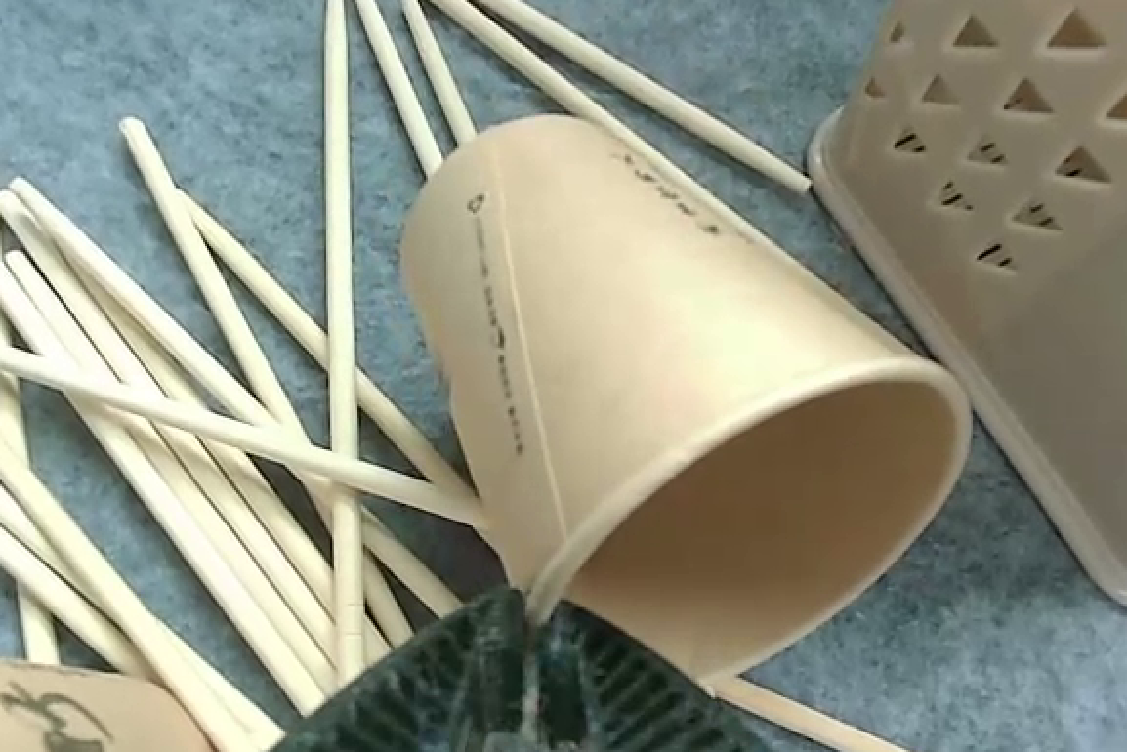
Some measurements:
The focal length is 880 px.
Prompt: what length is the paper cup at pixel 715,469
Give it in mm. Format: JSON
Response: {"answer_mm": 100}

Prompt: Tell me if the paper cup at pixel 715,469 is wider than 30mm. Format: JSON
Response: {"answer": true}

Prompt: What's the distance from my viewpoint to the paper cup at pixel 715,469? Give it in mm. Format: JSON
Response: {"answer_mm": 165}

